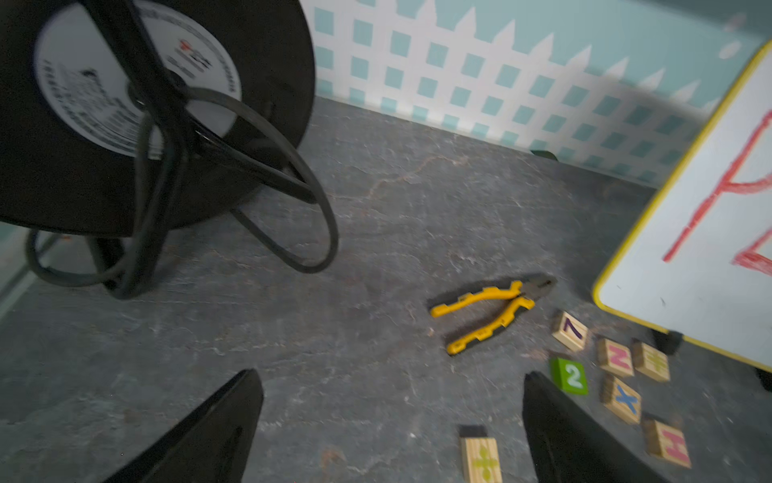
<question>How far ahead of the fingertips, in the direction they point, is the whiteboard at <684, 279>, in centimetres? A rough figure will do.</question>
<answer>19</answer>
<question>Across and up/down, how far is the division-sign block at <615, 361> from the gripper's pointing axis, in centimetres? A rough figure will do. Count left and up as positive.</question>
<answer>-26, -17</answer>
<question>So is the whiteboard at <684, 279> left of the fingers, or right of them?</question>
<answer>right</answer>
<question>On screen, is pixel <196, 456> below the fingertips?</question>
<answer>yes</answer>
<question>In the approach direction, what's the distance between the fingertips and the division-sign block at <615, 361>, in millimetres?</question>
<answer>150</answer>
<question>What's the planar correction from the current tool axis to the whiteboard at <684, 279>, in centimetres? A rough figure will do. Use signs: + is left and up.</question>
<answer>-33, -9</answer>
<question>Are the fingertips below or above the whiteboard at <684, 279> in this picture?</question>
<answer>below</answer>
